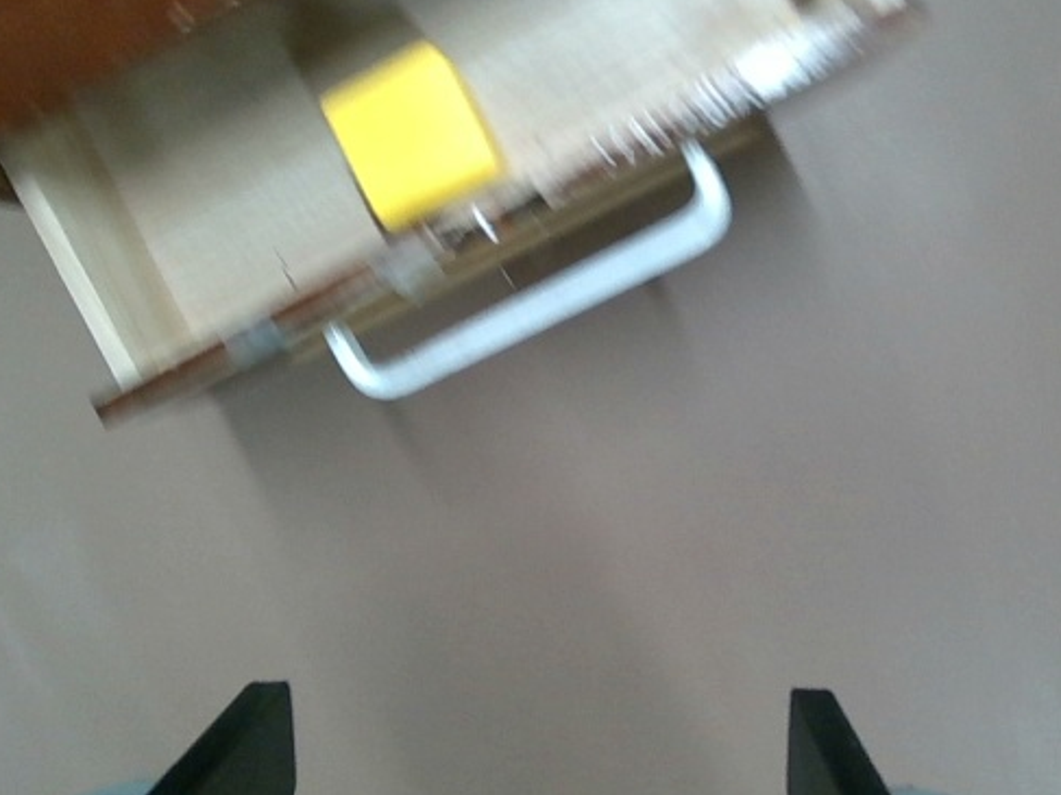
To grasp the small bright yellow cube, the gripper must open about 51 millimeters.
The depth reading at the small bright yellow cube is 308 millimeters.
